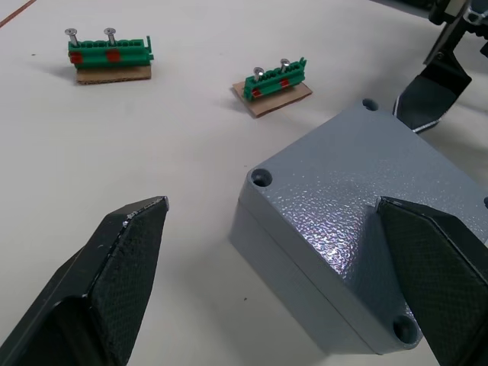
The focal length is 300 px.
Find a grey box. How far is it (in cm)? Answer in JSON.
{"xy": [307, 230], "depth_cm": 9.7}
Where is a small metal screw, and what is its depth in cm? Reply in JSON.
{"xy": [109, 30], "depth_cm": 18.3}
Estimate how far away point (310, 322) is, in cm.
12.5
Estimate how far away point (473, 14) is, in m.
0.157
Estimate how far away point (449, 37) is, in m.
0.178
